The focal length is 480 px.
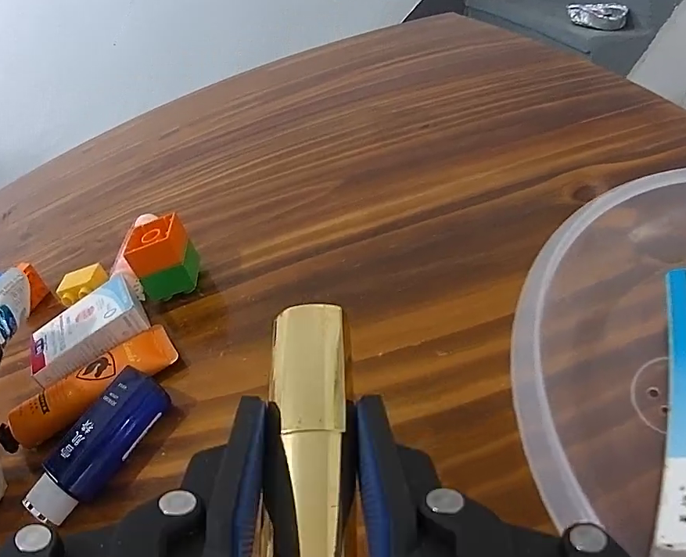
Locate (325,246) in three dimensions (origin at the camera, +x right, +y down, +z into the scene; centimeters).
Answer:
(-1.0, -1.8, 28.0)

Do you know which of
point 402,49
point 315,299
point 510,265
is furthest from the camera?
point 402,49

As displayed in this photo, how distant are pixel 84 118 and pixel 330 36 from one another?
1113mm

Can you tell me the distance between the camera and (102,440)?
180 millimetres

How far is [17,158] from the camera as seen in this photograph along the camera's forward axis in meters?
1.815

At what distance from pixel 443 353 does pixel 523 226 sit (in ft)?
0.308

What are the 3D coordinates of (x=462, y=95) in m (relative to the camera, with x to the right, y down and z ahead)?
(0.112, -0.168, 0.412)

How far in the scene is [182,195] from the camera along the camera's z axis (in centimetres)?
40.4

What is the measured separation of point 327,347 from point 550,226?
171 millimetres

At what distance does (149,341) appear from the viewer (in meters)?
0.239

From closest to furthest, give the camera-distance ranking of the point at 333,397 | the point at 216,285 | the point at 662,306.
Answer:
the point at 333,397 → the point at 662,306 → the point at 216,285

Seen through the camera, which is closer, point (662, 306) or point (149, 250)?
point (662, 306)

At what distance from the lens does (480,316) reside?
0.675 ft

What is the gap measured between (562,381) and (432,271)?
9.2 centimetres

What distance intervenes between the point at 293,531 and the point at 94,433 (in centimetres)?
13.5

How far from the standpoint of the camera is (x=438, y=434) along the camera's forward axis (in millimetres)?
167

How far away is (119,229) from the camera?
394 millimetres

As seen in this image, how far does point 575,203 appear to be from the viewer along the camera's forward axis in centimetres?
24.8

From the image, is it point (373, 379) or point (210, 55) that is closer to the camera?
point (373, 379)

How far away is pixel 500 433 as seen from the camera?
16.0 cm

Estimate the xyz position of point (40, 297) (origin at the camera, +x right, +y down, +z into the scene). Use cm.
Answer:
(-24.8, 1.5, 33.9)

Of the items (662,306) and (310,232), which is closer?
(662,306)

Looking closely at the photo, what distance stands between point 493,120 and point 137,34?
181.4cm
